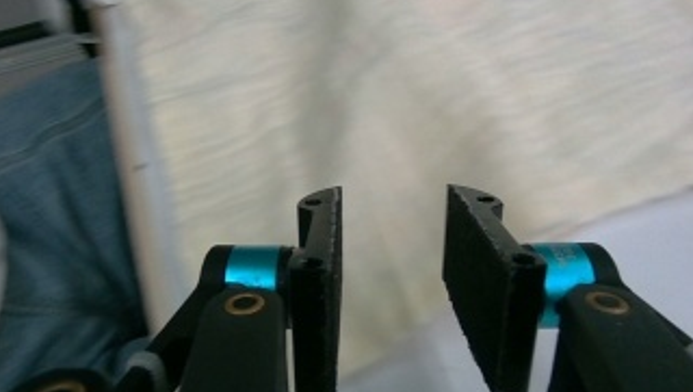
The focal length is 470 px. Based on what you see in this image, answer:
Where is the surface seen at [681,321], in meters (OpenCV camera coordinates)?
(0.103, 0.039, 0.142)

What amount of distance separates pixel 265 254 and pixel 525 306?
1.75 inches

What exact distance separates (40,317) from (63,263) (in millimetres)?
38

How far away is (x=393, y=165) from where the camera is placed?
184 millimetres

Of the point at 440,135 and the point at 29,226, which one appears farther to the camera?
the point at 29,226

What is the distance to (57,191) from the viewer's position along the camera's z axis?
0.987 ft

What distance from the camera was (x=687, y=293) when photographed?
147 millimetres

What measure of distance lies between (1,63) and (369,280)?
138.3 centimetres

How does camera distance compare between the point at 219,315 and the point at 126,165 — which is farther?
the point at 126,165

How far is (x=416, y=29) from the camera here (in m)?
0.229

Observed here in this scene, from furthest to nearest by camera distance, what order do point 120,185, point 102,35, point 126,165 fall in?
point 120,185
point 102,35
point 126,165

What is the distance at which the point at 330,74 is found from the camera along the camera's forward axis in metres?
0.216

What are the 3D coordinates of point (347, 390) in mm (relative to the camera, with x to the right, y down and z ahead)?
(0, 58, 139)

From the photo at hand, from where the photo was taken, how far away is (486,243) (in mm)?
78

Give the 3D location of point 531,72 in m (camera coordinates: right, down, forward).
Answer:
(0.081, -0.054, 0.207)

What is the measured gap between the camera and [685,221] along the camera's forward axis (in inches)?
6.33

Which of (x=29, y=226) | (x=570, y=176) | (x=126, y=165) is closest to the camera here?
(x=570, y=176)

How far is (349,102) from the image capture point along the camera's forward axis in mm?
205

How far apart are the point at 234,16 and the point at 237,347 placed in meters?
0.223

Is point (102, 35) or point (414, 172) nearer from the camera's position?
point (414, 172)

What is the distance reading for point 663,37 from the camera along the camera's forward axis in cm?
21.2

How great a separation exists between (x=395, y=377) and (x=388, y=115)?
0.106 metres

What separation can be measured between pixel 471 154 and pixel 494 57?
58 millimetres
